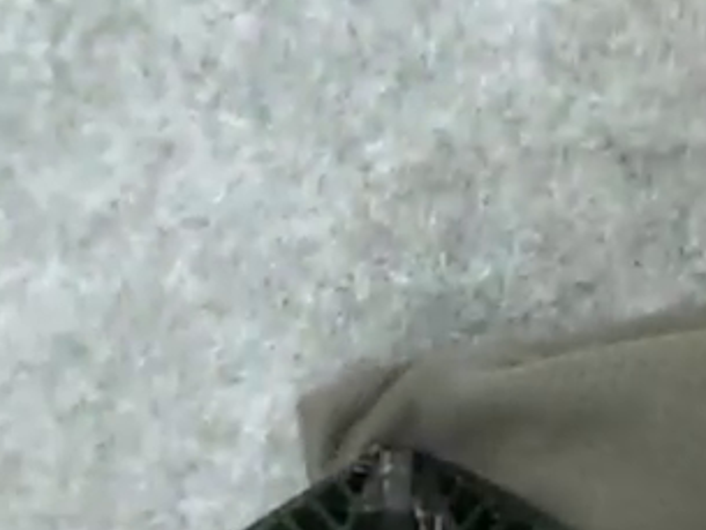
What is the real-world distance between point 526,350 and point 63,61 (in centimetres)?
6.1

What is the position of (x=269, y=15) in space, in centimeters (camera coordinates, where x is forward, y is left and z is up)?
(12.2, 0.9, 2.8)

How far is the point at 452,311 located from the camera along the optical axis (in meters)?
0.123

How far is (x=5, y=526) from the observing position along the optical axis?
0.403ft

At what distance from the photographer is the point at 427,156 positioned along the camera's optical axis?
123mm

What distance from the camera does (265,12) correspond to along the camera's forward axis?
0.122 m

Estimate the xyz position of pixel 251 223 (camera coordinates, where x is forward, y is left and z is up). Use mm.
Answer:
(122, 12, 5)

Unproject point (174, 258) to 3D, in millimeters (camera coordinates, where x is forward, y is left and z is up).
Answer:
(122, 20, 1)

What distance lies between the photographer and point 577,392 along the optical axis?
0.117m

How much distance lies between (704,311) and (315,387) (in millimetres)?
47

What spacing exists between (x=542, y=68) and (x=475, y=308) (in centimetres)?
2.9

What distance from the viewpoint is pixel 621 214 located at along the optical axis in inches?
4.85

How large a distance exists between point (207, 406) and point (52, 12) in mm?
47

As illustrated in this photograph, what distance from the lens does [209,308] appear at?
123 millimetres

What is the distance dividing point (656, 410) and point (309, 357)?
41 millimetres

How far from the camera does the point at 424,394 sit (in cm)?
12.0

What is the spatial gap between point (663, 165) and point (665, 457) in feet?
0.113

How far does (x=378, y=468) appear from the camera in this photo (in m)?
0.118
